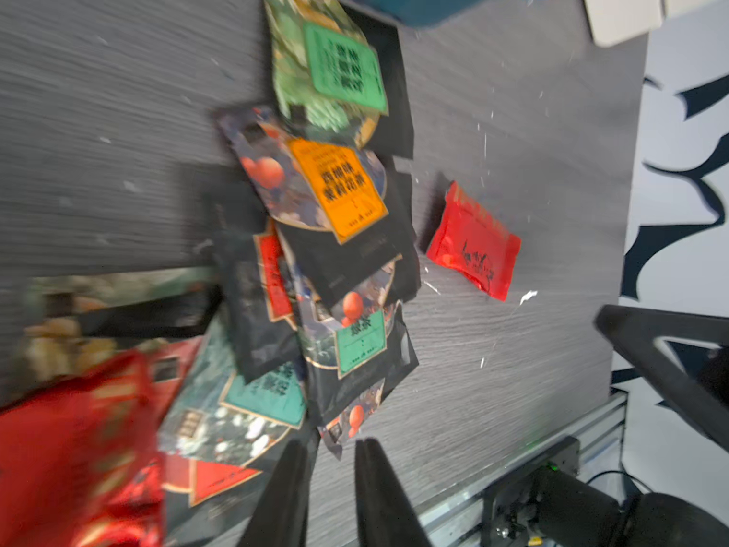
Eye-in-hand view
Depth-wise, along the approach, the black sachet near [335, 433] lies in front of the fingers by 59 millimetres.
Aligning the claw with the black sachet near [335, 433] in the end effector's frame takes 7 millimetres right and 62 millimetres down.
